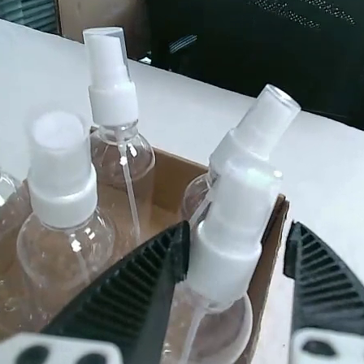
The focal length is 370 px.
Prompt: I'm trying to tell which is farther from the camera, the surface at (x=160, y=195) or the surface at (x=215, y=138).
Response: The surface at (x=215, y=138)

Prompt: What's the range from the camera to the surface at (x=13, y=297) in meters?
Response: ~0.222 metres

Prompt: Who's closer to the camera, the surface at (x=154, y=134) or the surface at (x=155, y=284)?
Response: The surface at (x=155, y=284)

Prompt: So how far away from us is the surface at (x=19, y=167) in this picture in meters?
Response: ~0.329 metres

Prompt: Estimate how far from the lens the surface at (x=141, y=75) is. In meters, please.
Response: ~0.507 metres

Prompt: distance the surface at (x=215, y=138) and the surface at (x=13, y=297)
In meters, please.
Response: ~0.261 metres

